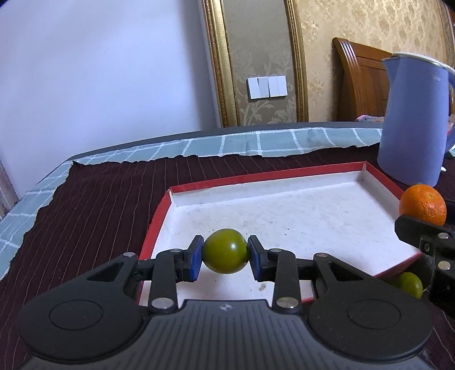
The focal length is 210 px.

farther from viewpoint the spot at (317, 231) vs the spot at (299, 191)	The spot at (299, 191).
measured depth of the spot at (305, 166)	37.3 centimeters.
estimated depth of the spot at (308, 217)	25.3 centimeters.
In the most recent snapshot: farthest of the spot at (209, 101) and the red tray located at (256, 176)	The spot at (209, 101).
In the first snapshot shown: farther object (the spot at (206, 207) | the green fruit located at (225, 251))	The spot at (206, 207).
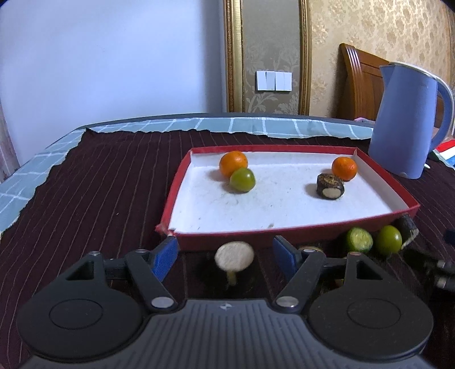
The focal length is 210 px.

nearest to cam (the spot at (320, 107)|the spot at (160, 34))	The spot at (160, 34).
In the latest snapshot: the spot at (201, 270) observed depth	19.1 centimeters.
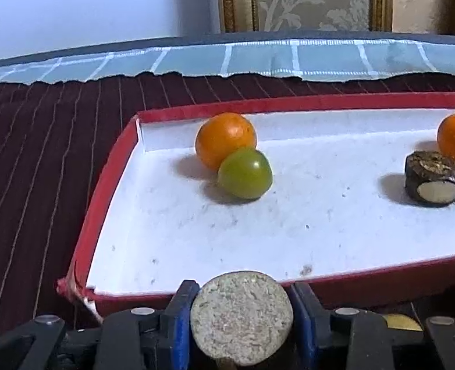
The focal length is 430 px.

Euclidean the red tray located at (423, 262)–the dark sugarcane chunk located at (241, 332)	10.1 centimeters.
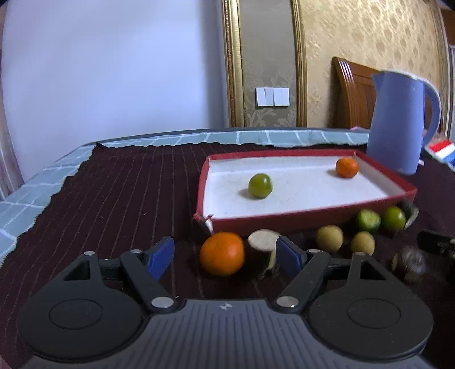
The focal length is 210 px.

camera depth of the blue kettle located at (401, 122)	32.6 centimeters.
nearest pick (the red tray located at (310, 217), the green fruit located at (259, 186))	The red tray.
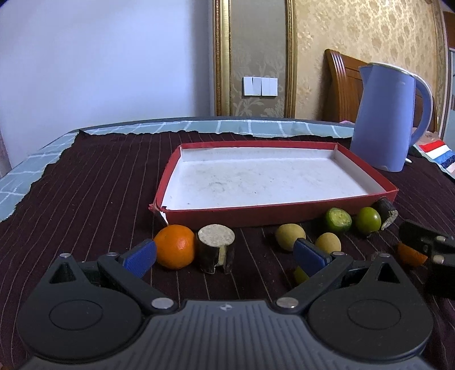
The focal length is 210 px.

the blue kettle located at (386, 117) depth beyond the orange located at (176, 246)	15.3 centimeters.
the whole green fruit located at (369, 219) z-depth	20.3 centimeters.
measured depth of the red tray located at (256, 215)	21.8 centimeters.
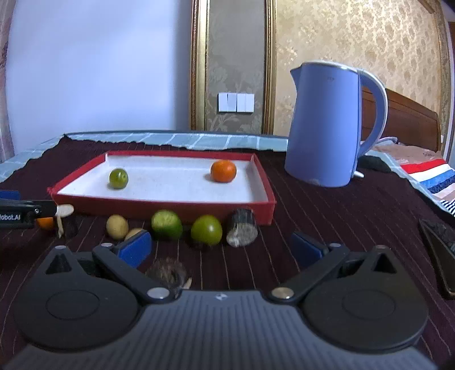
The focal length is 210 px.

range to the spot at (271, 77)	93.0 centimeters.
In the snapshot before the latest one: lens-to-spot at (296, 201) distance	27.4 centimeters.
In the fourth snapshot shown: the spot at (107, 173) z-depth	43.2 centimeters.
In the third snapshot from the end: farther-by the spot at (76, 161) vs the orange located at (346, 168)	21.4 centimeters.
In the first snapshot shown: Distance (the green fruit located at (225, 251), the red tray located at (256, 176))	18.4 centimeters.
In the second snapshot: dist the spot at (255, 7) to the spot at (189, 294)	100.4 centimeters.
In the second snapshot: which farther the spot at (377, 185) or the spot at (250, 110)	The spot at (250, 110).
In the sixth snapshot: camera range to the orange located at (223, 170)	34.9 centimeters.
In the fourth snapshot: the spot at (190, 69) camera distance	87.4 centimeters.
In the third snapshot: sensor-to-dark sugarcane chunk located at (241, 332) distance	11.9 centimeters.
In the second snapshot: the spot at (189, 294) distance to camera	16.9 centimeters.
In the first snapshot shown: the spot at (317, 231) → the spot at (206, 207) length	15.2 centimeters.
